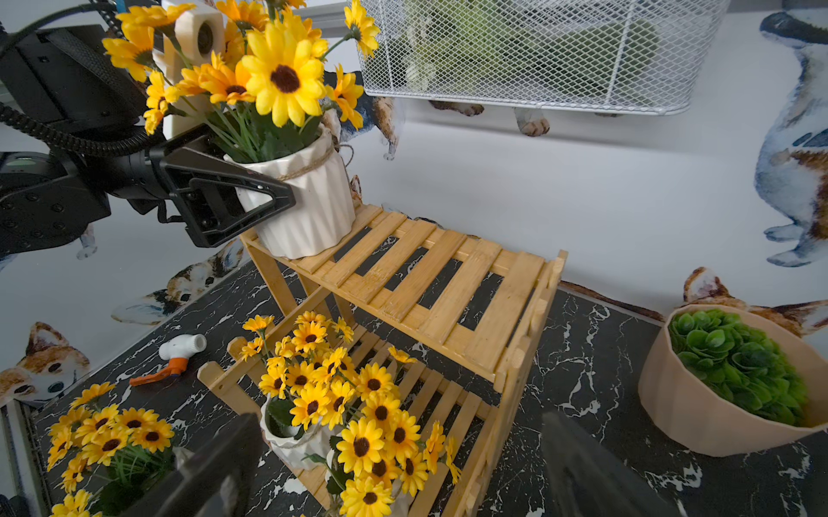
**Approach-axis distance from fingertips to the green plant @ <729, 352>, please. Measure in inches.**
Around 7.0 in.

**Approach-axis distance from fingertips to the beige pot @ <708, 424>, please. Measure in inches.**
Around 5.5 in.

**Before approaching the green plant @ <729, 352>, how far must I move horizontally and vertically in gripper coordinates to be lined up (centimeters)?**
Right: 35.2 cm; down: 13.3 cm.

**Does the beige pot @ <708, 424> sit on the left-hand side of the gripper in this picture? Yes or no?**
No.

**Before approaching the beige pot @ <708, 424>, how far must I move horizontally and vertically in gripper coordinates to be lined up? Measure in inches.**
Right: 12.6 in; down: 7.5 in.

